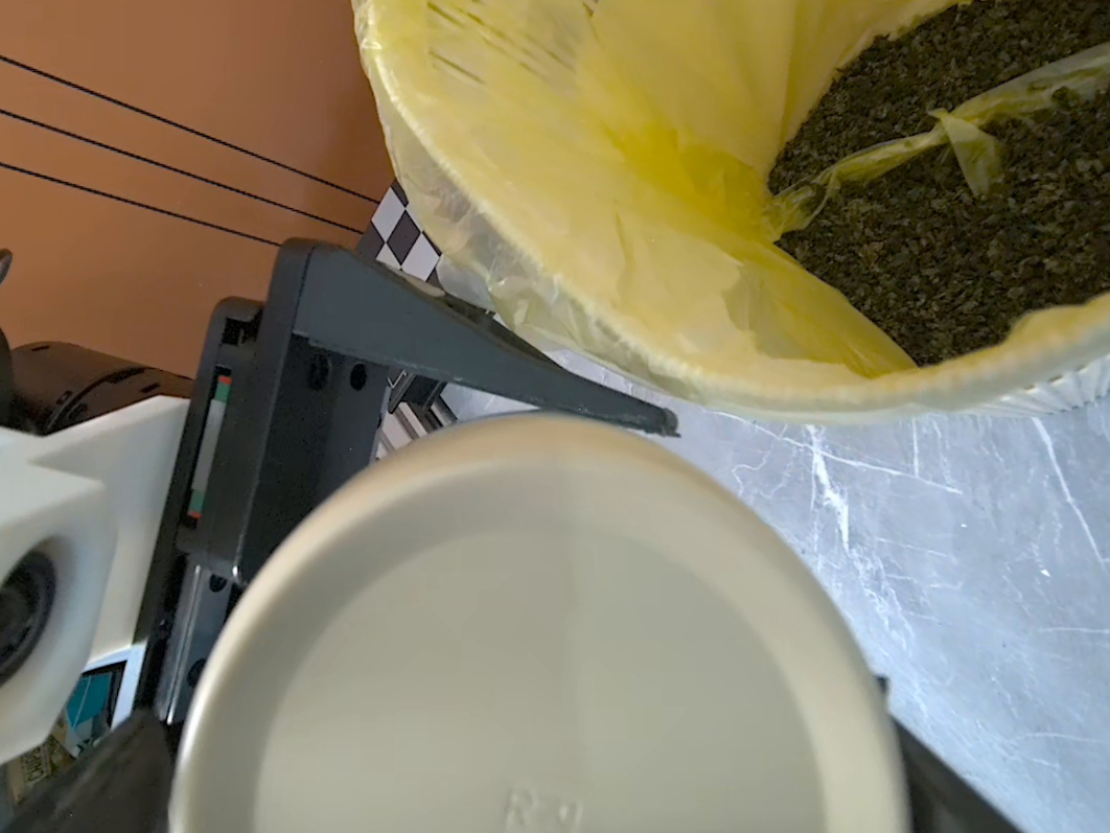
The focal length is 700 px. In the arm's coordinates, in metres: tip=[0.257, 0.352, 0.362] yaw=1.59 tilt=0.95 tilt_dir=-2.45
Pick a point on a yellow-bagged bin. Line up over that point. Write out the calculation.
Yellow-bagged bin: at (393, 95)
Spot straight below the gripper: (510, 749)
Gap right in the picture ≈ -0.084 m
Gap up in the picture ≈ 0.146 m
Picture right, in the arm's axes = (cos(yaw), sin(yaw)) = (cos(1.59), sin(1.59)) = (-0.019, 1.000)
Picture up, in the arm's axes = (-sin(yaw), cos(yaw)) = (-1.000, -0.019)
Move = gap right × picture right + gap up × picture up = -0.084 × (-0.019, 1.000) + 0.146 × (-1.000, -0.019) = (-0.144, -0.087) m
Goal = tip + move = (0.257, 0.352) + (-0.144, -0.087) = (0.113, 0.265) m
Distance to move = √((-0.144)² + (-0.087)²) = 0.168 m
Already lined up (within 0.02 m)? 0.168 ≥ 0.02, so no
